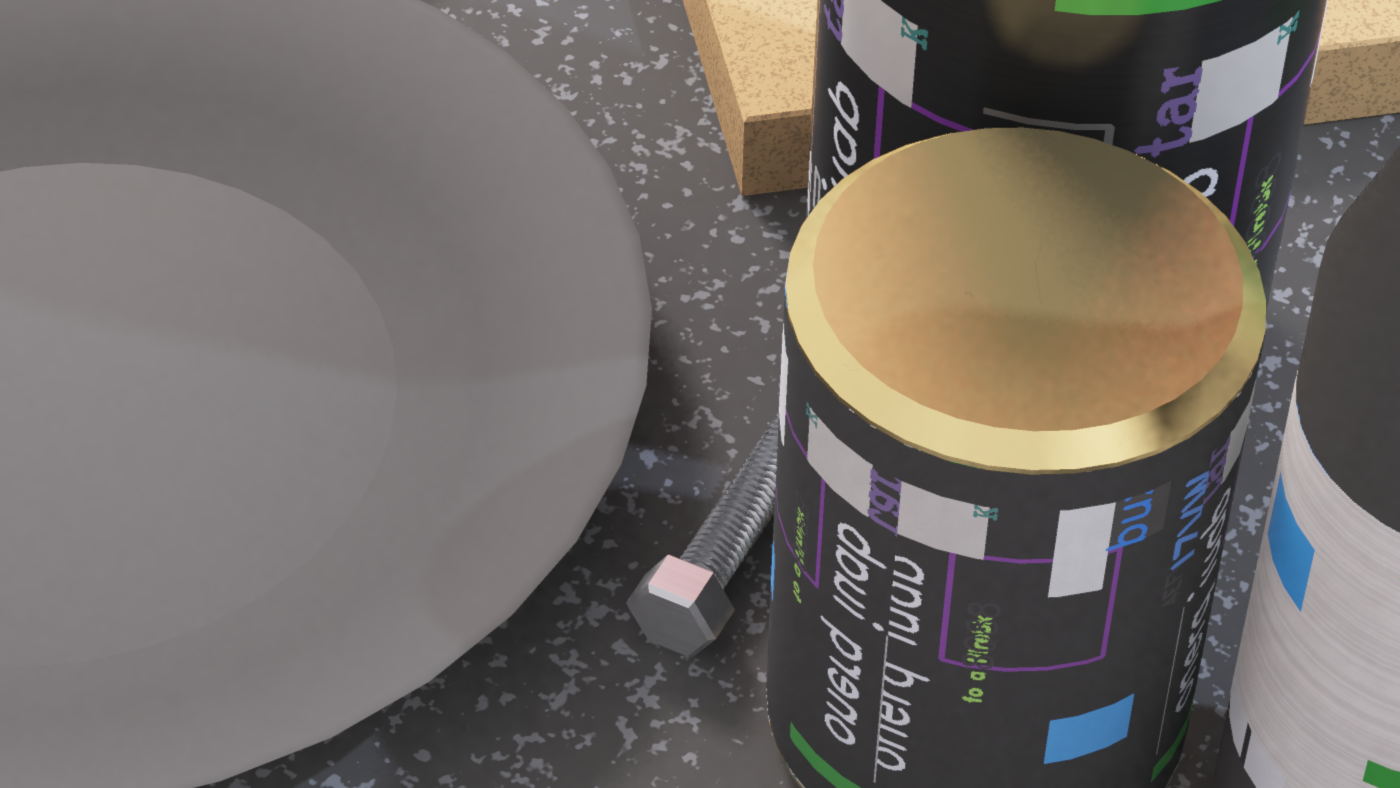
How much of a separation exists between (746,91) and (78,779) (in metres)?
0.205

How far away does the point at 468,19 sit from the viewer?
0.727 meters

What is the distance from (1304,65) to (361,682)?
0.192 meters

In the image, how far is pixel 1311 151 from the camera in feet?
2.305

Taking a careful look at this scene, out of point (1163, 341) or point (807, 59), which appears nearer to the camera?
point (1163, 341)

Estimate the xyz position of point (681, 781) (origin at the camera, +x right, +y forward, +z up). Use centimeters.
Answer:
(-0.3, 59.0, -6.7)

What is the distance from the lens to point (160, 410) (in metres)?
0.642

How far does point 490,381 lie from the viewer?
0.640m

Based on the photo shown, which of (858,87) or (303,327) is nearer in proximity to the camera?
(858,87)

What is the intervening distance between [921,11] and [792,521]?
3.40 inches

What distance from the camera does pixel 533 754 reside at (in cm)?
59.4

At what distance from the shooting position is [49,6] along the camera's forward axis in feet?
2.297

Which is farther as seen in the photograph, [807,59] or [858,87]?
[807,59]

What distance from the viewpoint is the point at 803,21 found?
2.280 feet

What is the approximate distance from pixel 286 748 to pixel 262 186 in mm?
158

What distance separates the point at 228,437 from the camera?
2.093 ft

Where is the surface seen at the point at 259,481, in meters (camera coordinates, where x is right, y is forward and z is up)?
(-0.082, 0.631, -0.016)
